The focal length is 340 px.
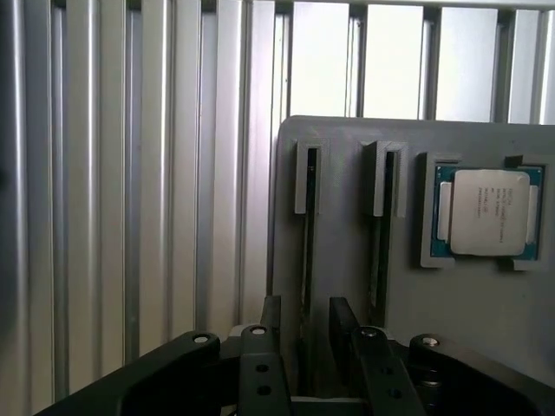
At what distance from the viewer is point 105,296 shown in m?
0.190

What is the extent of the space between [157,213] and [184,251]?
26 millimetres

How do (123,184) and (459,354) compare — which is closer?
(459,354)

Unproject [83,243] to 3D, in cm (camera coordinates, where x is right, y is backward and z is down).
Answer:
(-10.8, -18.9, 1.7)

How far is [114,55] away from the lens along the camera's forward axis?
0.604 ft

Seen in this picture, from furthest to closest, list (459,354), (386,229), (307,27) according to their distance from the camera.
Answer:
(307,27) > (386,229) > (459,354)

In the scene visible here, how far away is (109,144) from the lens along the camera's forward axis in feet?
0.613

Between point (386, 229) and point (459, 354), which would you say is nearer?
point (459, 354)

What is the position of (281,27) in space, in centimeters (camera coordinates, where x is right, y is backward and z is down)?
(0.3, -18.6, -10.1)

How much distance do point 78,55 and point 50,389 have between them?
0.188 meters

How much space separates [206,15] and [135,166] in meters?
0.093

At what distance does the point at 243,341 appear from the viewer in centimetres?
10.4

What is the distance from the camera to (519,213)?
16.5 cm

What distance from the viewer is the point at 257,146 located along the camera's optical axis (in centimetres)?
18.6

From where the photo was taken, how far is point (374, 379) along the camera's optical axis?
80 millimetres

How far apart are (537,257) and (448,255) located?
0.045 metres

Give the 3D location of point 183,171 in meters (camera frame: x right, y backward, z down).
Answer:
(-0.051, -0.188, -0.022)

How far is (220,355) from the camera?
0.102m

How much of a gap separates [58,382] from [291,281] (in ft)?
0.482

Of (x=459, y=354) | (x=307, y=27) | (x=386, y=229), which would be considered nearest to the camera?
(x=459, y=354)

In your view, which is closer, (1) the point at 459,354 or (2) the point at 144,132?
(1) the point at 459,354

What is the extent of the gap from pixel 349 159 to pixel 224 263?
8.8 cm

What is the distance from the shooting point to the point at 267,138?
186mm
